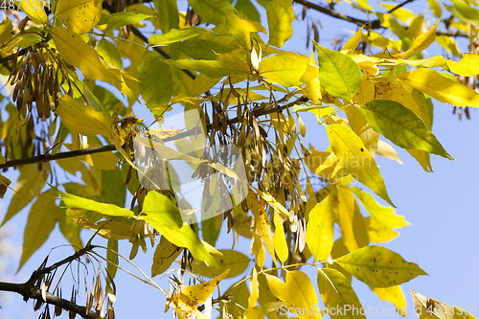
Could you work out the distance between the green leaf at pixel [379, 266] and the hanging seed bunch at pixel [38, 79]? around 43.1 cm
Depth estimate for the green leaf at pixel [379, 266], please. around 56.5 cm
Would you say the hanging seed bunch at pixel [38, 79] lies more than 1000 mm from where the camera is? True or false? false
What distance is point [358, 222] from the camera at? around 78.1 cm
